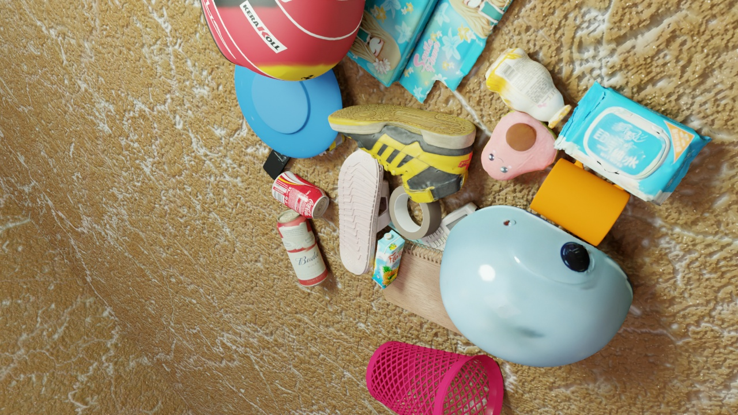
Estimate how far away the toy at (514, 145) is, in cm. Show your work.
Edges: (481, 152), (557, 152)
Actual size ≈ 10.2 cm
Size in pixels = 557 - 481 = 76 px
Focal length ≈ 530 px
Depth = focal length · actual size / size in pixels = 530 · 10.2 / 76 = 71.1 cm
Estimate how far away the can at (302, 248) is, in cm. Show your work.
Edges: (286, 210), (317, 284)
Actual size ≈ 17.2 cm
Size in pixels = √((317 - 286)² + (284 - 210)²) = 80 px
Depth = focal length · actual size / size in pixels = 530 · 17.2 / 80 = 114.0 cm
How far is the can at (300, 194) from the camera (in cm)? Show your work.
Edges: (274, 181), (326, 210)
Actual size ≈ 11.7 cm
Size in pixels = √((326 - 274)² + (210 - 181)²) = 60 px
Depth = focal length · actual size / size in pixels = 530 · 11.7 / 60 = 103.3 cm
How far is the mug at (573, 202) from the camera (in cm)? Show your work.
Edges: (545, 178), (615, 222)
Actual size ≈ 10.6 cm
Size in pixels = √((615 - 545)² + (222 - 178)²) = 83 px
Depth = focal length · actual size / size in pixels = 530 · 10.6 / 83 = 67.7 cm
